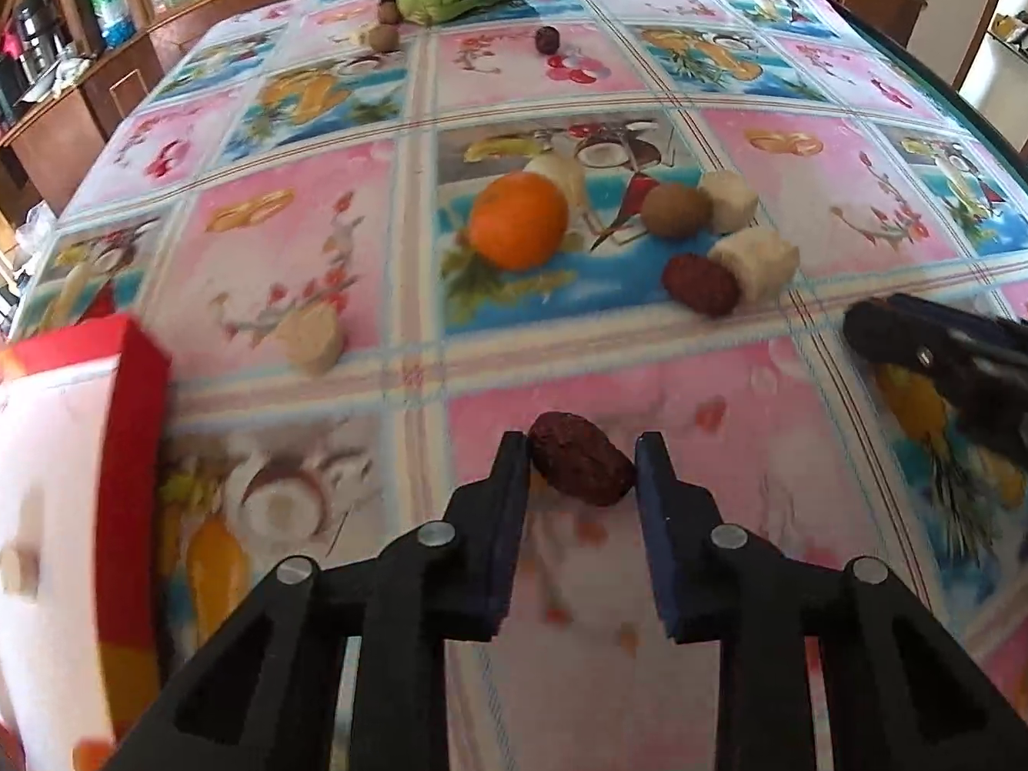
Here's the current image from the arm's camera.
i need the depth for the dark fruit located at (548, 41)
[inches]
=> 10.2 in
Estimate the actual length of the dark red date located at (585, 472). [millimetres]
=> 29 mm
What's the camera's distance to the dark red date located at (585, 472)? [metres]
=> 0.109 m
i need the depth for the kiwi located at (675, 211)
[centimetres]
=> 16.6 cm
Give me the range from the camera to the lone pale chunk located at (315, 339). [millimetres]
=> 135 mm
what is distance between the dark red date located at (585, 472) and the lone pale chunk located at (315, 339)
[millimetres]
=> 94 mm
